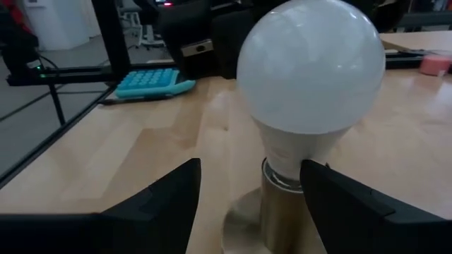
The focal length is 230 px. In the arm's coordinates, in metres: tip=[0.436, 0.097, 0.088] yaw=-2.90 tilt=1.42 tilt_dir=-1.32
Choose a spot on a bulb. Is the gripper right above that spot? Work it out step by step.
Bulb: at (311, 63)
Spot straight below the gripper: (250, 166)
Gap right in the picture ≈ 0.023 m
Gap up in the picture ≈ -0.005 m, ignoring height (the point only appears above the landing spot because of the viewpoint)
Picture right, in the arm's axes = (cos(yaw), sin(yaw)) = (cos(-2.90), sin(-2.90)) = (-0.971, -0.239)
Picture up, in the arm's axes = (-sin(yaw), cos(yaw)) = (0.239, -0.971)
Move = gap right · picture right + gap up · picture up = 0.023 · (-0.971, -0.239) + (-0.005) · (0.239, -0.971) = (-0.024, -0.001) m
Target = tip + move = (0.436, 0.097) + (-0.024, -0.001) = (0.412, 0.096) m
Distance to move = √((-0.024)² + (-0.001)²) = 0.024 m
Lined up (within 0.02 m)? 0.024 ≥ 0.02, so no
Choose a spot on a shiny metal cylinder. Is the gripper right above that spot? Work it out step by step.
Shiny metal cylinder: at (286, 240)
Spot straight below the gripper: (250, 166)
Gap right in the picture ≈ 0.027 m
Gap up in the picture ≈ 0.016 m, ignoring height (the point only appears below the landing spot because of the viewpoint)
Picture right, in the arm's axes = (cos(yaw), sin(yaw)) = (cos(-2.90), sin(-2.90)) = (-0.971, -0.239)
Picture up, in the arm's axes = (-sin(yaw), cos(yaw)) = (0.239, -0.971)
Move = gap right · picture right + gap up · picture up = 0.027 · (-0.971, -0.239) + 0.016 · (0.239, -0.971) = (-0.022, -0.022) m
Target = tip + move = (0.436, 0.097) + (-0.022, -0.022) = (0.414, 0.075) m
Distance to move = √((-0.022)² + (-0.022)²) = 0.031 m
Lined up (within 0.02 m)? 0.031 ≥ 0.02, so no
